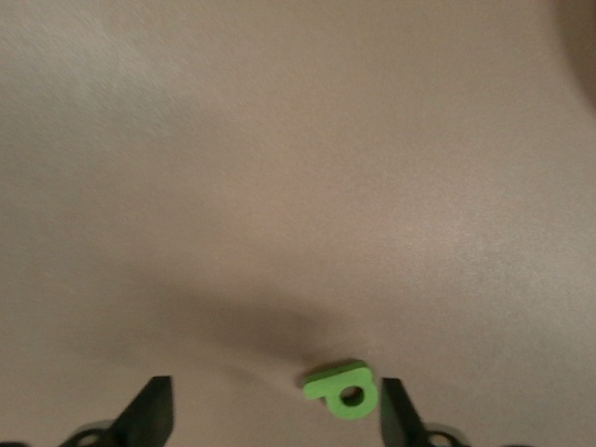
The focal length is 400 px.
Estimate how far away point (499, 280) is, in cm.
18.3
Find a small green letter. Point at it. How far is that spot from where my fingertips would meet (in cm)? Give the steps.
Where the fingertips would meet: at (276, 404), depth ≈ 16.4 cm
Small green letter: at (326, 385), depth ≈ 18.0 cm
Ahead = object depth − fingertip depth = 18.0 − 16.4 = 1.6 cm
Right of the fingertips ≈ 2.2 cm
Down from the fingertips ≈ -0.3 cm
Total distance = √(ahead² + right² + down²) = √(1.6² + 2.2² + (-0.3)²) = 2.7 cm
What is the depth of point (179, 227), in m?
0.17
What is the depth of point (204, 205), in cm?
17.4
